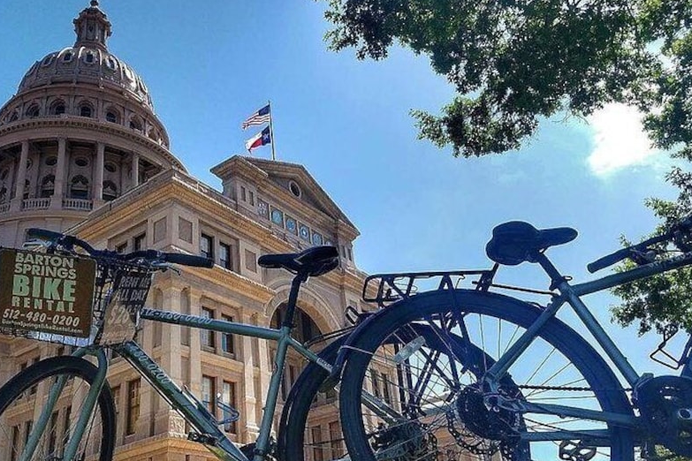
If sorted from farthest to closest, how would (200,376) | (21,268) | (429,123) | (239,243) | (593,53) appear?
1. (239,243)
2. (200,376)
3. (429,123)
4. (593,53)
5. (21,268)

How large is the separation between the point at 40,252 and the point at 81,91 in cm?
4911

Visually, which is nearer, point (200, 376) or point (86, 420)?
point (86, 420)

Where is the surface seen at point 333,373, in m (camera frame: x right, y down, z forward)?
(-0.07, 0.80, 3.40)

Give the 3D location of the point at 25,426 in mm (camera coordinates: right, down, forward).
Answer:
(-2463, 1510, 4680)

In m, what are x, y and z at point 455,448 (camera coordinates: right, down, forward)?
(0.64, 1.27, 3.55)

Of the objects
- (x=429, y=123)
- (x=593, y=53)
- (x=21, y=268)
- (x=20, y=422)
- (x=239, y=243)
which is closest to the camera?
(x=21, y=268)

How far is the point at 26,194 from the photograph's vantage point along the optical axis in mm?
41794

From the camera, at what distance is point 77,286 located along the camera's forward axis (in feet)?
12.4

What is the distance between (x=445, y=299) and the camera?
345cm

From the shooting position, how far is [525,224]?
3549 millimetres

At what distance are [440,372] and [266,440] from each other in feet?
3.87

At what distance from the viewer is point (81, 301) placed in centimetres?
379

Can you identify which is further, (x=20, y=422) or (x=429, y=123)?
(x=429, y=123)

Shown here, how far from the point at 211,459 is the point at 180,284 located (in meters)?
6.47

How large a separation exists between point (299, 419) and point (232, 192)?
25467 mm

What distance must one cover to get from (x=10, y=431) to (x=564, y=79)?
7.74 m

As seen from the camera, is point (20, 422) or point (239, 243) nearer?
point (20, 422)

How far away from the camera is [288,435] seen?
398cm

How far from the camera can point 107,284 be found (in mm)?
3981

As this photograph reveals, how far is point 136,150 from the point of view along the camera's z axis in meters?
45.3

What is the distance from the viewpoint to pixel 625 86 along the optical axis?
9.51 metres

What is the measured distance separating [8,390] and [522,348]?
3027 mm
